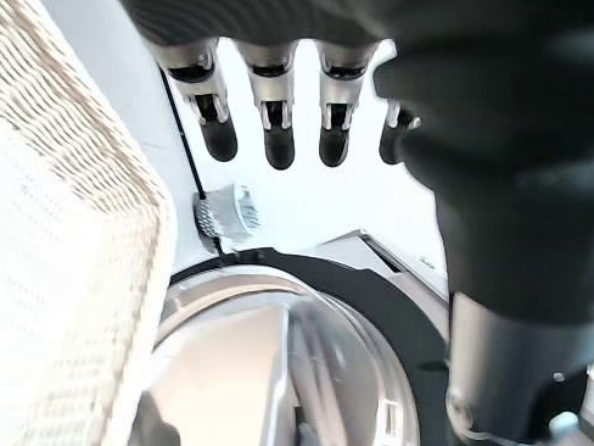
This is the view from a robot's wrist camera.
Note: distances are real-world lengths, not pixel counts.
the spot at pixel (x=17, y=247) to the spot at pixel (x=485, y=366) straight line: 29.7 centimeters
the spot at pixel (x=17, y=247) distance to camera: 26.0 centimeters
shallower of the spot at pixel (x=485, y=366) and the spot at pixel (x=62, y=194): the spot at pixel (x=485, y=366)
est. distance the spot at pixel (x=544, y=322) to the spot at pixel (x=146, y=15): 9.2 centimeters
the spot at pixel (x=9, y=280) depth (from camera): 24.7 centimeters
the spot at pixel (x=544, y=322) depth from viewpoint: 6.2 centimeters
